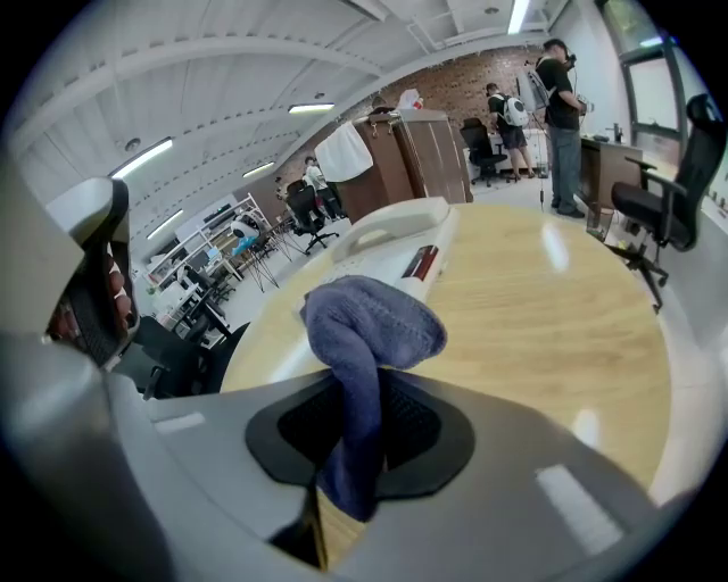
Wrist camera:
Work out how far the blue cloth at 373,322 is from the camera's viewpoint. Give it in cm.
9.5 centimetres
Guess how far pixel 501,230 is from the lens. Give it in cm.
20.8 centimetres
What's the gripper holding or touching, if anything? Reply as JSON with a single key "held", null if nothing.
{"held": "blue-purple sock-like cloth"}
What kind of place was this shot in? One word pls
Office
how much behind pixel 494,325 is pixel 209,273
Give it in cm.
299.8 centimetres
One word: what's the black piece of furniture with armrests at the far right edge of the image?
Chair
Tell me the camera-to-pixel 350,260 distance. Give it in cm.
23.7 centimetres
